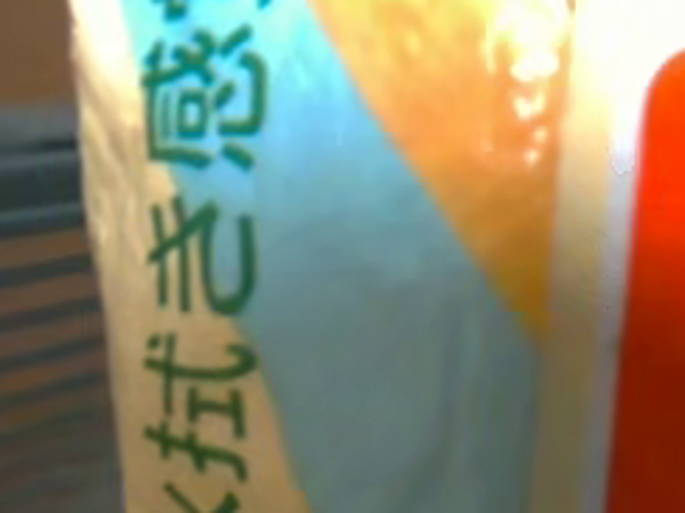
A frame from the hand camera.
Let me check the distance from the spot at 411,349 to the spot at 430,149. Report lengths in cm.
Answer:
About 1.6 cm.
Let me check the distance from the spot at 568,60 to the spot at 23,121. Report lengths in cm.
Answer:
About 23.2 cm.
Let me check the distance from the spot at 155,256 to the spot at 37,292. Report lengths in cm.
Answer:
About 26.1 cm.
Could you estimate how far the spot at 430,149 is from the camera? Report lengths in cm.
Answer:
About 7.1 cm.
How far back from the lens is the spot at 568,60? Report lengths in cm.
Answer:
That's 6.9 cm.
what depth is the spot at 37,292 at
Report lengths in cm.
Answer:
Maybe 32.4 cm.
